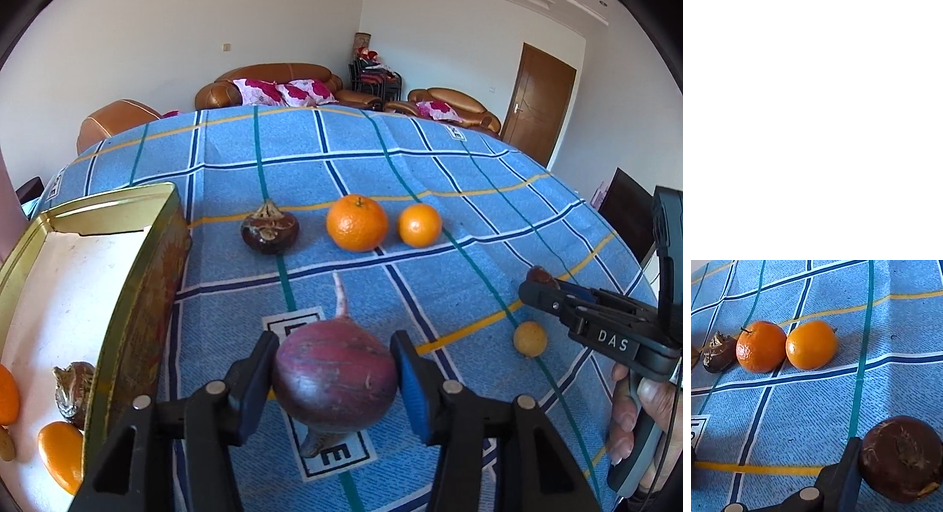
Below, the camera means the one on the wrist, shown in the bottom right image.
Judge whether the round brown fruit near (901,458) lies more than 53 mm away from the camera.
Yes
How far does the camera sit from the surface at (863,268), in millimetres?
263 mm.
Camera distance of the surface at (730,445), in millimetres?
Somewhere near 186 mm.
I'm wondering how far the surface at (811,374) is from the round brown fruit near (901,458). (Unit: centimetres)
11.6 cm
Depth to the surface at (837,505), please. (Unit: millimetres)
75 mm from the camera.
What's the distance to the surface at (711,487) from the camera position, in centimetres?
That's 16.8 cm.
